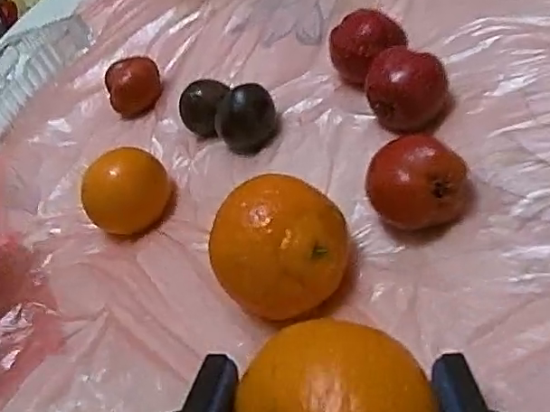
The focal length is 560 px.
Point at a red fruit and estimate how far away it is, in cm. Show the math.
Pixel: (366, 31)
Endpoints: (335, 68), (389, 17)
Apparent size = √((389 - 335)² + (68 - 17)²) = 74 px
Actual size ≈ 3.2 cm
Distance from the camera = focal length × actual size / apparent size = 560 × 3.2 / 74 = 24.2 cm
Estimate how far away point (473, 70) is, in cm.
21.9
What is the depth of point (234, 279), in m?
0.166
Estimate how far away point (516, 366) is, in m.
0.134
